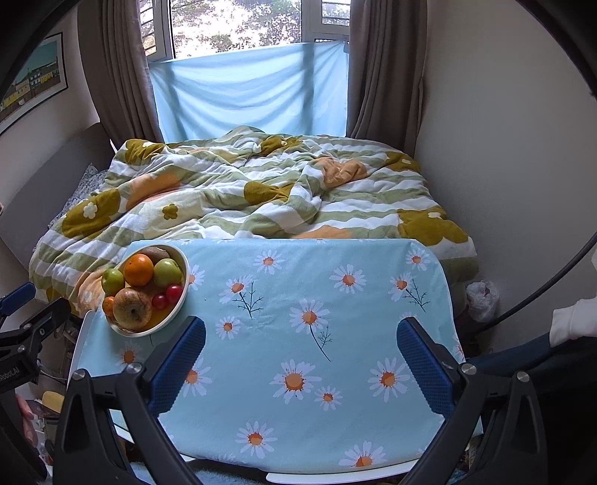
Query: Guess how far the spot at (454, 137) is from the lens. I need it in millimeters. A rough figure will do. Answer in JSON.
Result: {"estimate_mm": 771}
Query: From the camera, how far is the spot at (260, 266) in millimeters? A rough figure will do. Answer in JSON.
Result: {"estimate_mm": 412}
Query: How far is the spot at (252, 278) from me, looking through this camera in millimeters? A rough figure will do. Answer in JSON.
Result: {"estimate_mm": 395}
